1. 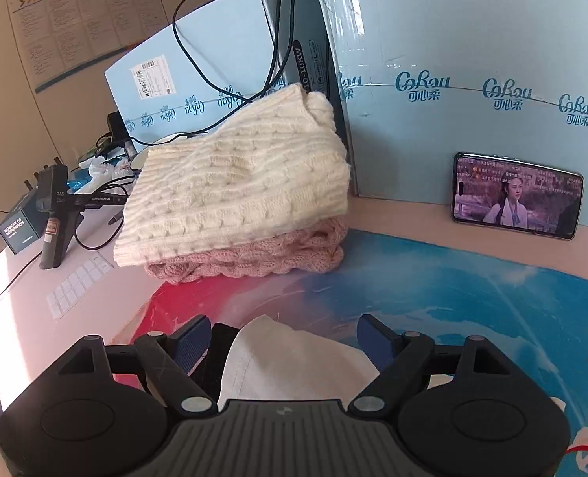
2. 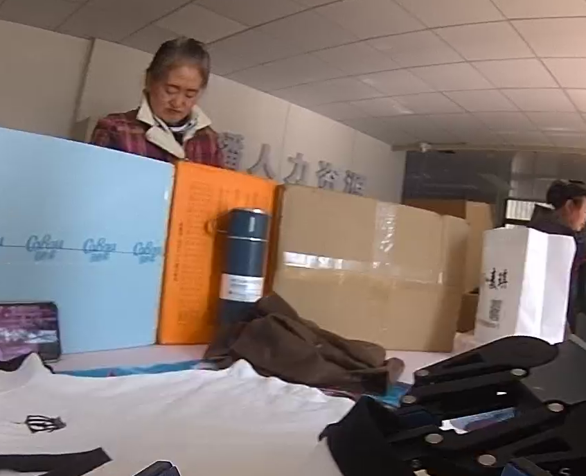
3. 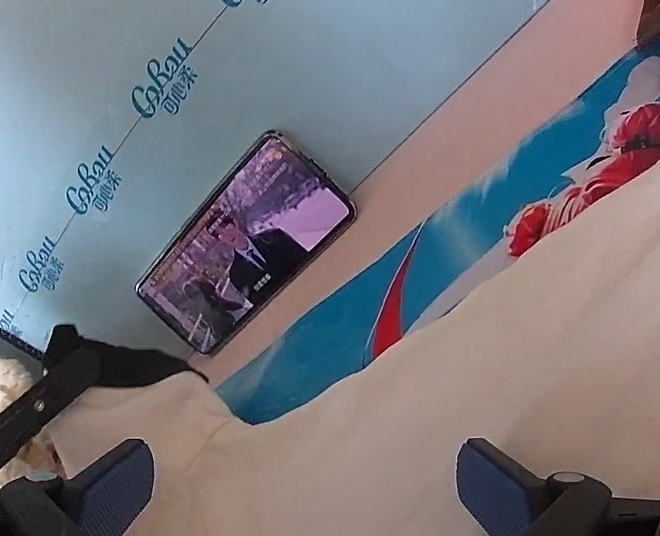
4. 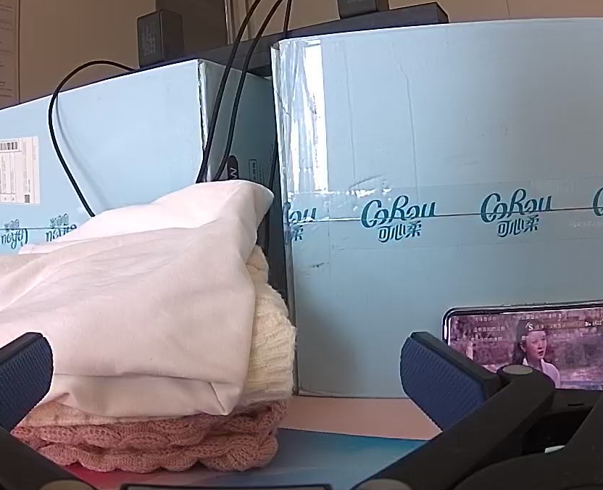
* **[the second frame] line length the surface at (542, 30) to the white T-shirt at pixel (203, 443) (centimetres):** 355.1
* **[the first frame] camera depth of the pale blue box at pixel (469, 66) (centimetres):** 20.4
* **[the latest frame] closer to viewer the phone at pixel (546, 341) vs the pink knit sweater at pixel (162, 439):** pink knit sweater
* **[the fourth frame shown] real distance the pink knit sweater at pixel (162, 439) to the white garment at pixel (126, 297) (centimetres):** 8.5
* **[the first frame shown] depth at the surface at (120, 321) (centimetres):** 27.1
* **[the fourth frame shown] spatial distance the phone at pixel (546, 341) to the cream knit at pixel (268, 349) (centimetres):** 21.4
